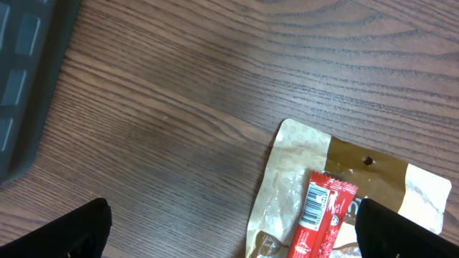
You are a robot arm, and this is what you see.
Sliding the red wrapper near (330, 193) straight sideways in the image until it meets the brown snack pouch near (412, 190), which direction would it travel: left or right?
Right.
Suppose a grasp at the current spot misses the red wrapper near (330, 193). Seen from the camera, which side of the empty grasp is the red wrapper near (330, 193) on, left or right?
Right.
If the image gets a direction arrow showing which way the brown snack pouch near (412, 190) must move to reach the gripper, does it point right or left?
Left.
